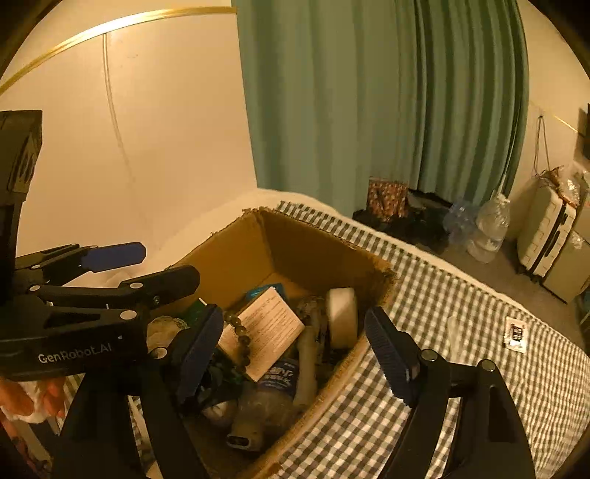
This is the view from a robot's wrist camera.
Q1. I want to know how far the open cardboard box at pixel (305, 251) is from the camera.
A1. The open cardboard box at pixel (305, 251) sits about 27.6 centimeters away.

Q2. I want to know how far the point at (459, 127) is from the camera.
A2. The point at (459, 127) sits about 117.0 centimeters away.

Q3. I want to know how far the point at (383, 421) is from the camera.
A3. The point at (383, 421) sits about 19.7 centimeters away.

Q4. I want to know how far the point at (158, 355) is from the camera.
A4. The point at (158, 355) sits about 6.5 centimeters away.

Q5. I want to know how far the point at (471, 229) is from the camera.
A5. The point at (471, 229) sits about 107.8 centimeters away.

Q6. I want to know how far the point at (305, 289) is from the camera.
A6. The point at (305, 289) sits about 32.7 centimeters away.

